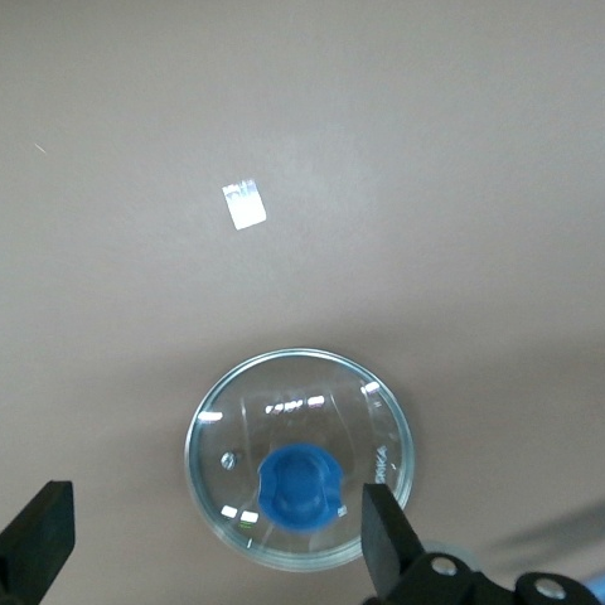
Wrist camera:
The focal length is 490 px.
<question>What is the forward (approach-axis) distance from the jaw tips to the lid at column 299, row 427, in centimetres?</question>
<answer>approx. 20 centimetres</answer>
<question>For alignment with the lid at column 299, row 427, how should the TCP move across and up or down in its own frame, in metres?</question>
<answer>right 0.05 metres / down 0.05 metres</answer>
